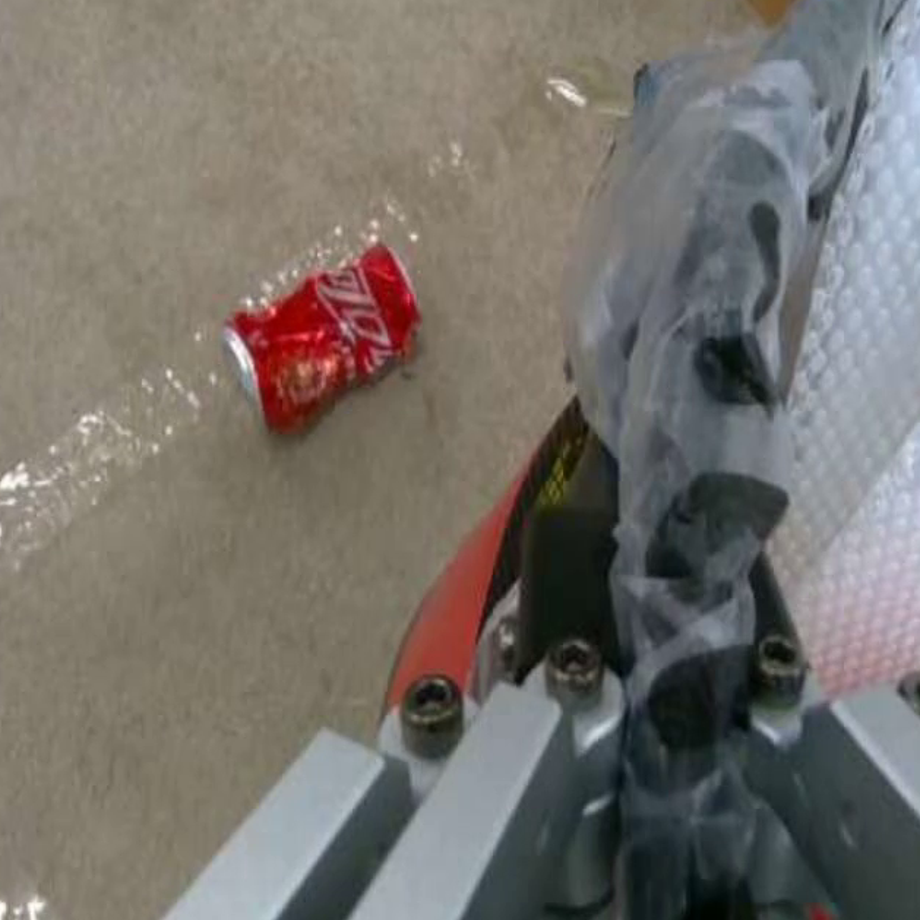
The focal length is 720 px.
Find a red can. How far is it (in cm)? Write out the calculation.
Pixel: (321, 335)
Opposite edges: (243, 384), (416, 297)
Apparent span = √((416 − 243)² + (384 − 297)²) = 194 px
Real span ≈ 12.2 cm
Distance from the camera = focal length × real span / apparent span = 720 × 12.2 / 194 = 45.3 cm
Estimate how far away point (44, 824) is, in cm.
38.9
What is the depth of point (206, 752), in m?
0.421
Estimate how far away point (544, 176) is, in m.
0.628
